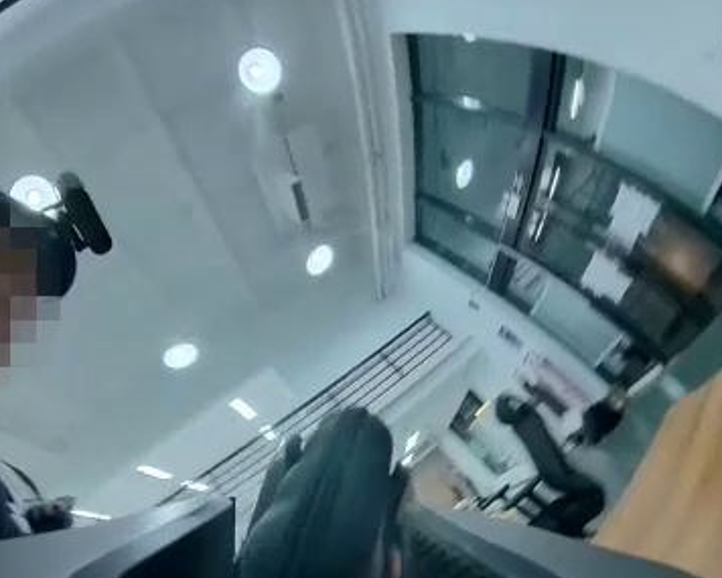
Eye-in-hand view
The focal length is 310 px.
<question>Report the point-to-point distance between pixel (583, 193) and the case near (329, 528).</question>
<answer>The estimated distance from the case near (329, 528) to pixel (583, 193) is 12.9 ft.</answer>
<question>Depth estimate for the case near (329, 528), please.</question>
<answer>The estimated depth of the case near (329, 528) from the camera is 0.3 ft.</answer>
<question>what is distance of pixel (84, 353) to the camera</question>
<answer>From where the picture was taken, pixel (84, 353) is about 10.2 ft away.</answer>
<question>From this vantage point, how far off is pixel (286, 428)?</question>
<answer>Relative to the camera, pixel (286, 428) sits at a depth of 14.6 ft.</answer>
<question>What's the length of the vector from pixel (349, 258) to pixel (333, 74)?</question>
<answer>Between pixel (349, 258) and pixel (333, 74), the distance is 9.5 ft.</answer>
